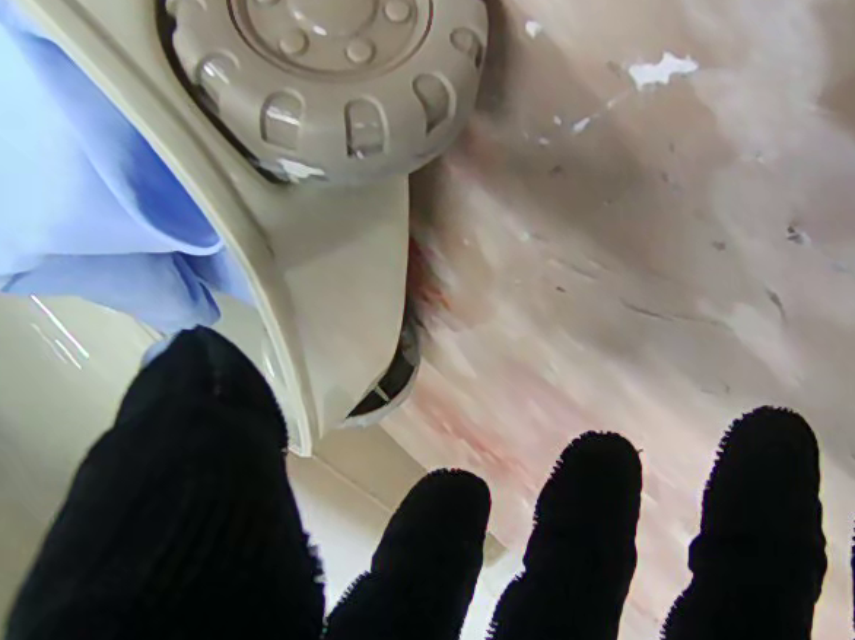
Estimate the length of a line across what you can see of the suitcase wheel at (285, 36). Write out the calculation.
Actual size ≈ 5.7 cm
Edges: (169, 45), (491, 22)
Apparent size = √((491 − 169)² + (45 − 22)²) = 323 px
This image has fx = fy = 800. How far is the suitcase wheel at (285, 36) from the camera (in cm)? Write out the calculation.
Distance = focal length × actual size ÷ apparent size = 800 × 5.7 ÷ 323 = 14.1 cm
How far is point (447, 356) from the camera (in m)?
0.300
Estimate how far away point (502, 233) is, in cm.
21.1
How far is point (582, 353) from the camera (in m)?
0.224
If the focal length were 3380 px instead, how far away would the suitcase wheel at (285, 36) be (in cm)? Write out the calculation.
Distance = focal length × actual size ÷ apparent size = 3380 × 5.7 ÷ 323 = 59.6 cm
